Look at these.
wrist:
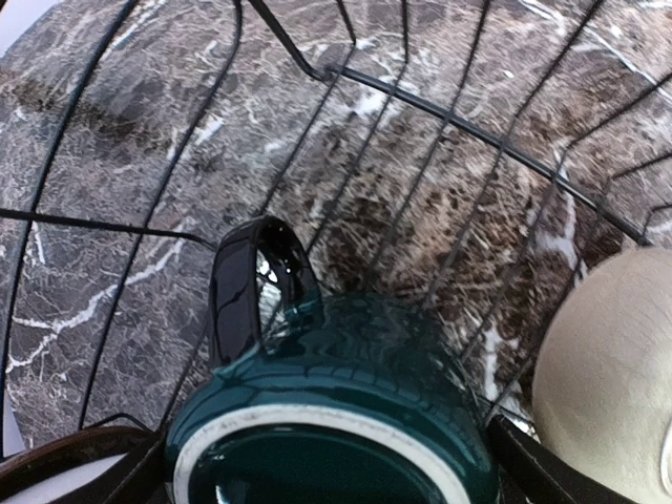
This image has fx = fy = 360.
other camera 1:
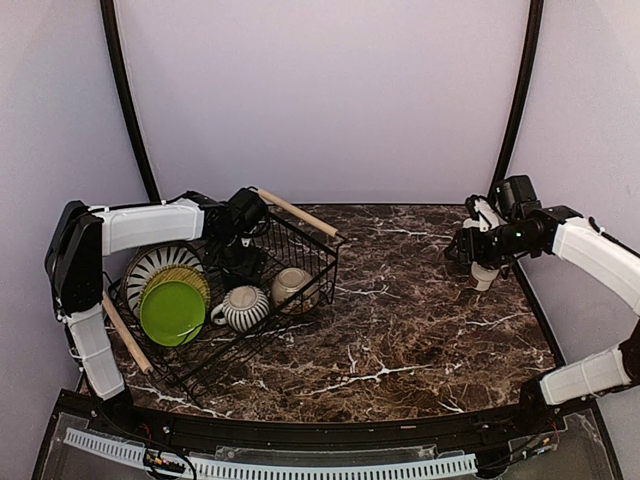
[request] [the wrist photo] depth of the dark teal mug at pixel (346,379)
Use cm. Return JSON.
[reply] {"estimate_cm": 7}
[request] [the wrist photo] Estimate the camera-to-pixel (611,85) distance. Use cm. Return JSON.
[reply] {"estimate_cm": 14}
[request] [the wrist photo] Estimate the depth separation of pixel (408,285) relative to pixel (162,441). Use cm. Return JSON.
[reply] {"estimate_cm": 9}
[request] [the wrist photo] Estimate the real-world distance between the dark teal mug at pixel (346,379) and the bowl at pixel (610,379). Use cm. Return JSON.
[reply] {"estimate_cm": 9}
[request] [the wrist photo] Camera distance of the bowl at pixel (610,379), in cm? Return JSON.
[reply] {"estimate_cm": 9}
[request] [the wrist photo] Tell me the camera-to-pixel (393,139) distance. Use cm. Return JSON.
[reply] {"estimate_cm": 17}
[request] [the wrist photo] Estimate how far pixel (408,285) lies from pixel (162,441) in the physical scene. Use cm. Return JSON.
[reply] {"estimate_cm": 12}
